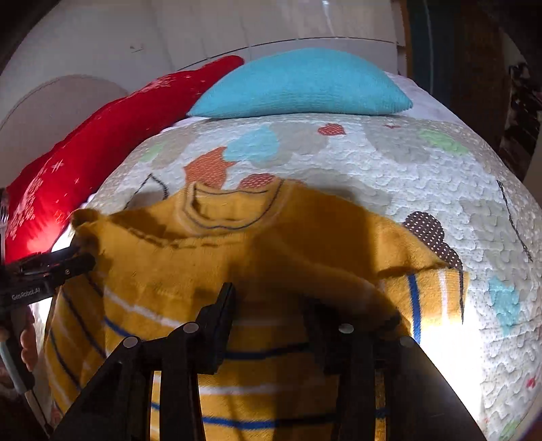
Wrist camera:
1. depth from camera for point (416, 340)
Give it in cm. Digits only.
8.6
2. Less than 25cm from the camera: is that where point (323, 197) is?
yes
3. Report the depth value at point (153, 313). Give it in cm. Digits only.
13.4
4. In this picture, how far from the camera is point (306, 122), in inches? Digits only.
12.2
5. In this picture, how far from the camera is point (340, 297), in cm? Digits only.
10.3
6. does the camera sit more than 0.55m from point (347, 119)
no
